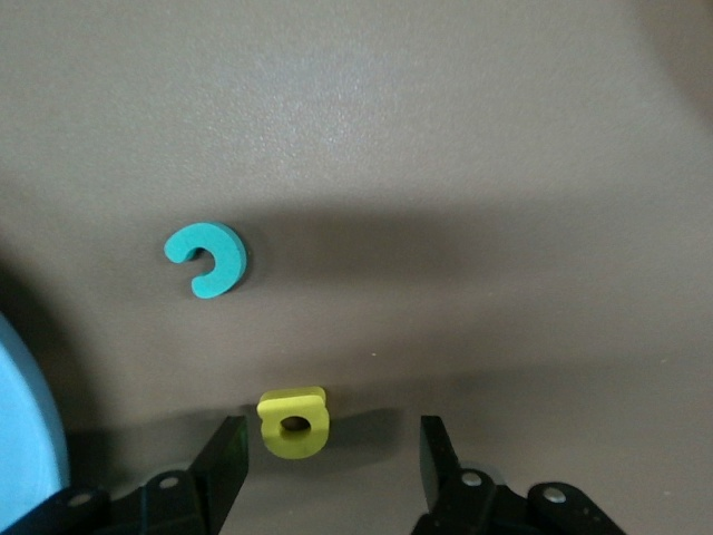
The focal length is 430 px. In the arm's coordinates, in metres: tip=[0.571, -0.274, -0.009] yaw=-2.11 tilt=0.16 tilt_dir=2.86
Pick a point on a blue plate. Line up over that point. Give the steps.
Blue plate: pixel (33, 446)
Going straight down, the gripper lands at: (332, 435)
Error right in the picture ≈ -0.097 m
Error up in the picture ≈ 0.012 m (measured parallel to the ground, though from here the point appears below the landing spot)
Picture right, in the arm's axes = (cos(yaw), sin(yaw)) = (cos(-2.11), sin(-2.11)) = (-0.513, -0.858)
Picture up, in the arm's axes = (-sin(yaw), cos(yaw)) = (0.858, -0.513)
Move = error right × picture right + error up × picture up = -0.097 × (-0.513, -0.858) + 0.012 × (0.858, -0.513) = (0.060, 0.077) m
New position = tip + move = (0.571, -0.274) + (0.060, 0.077) = (0.631, -0.197) m
Length of the move = √(0.060² + 0.077²) = 0.098 m
Lined up already (within 0.02 m)? 0.098 ≥ 0.02, so no
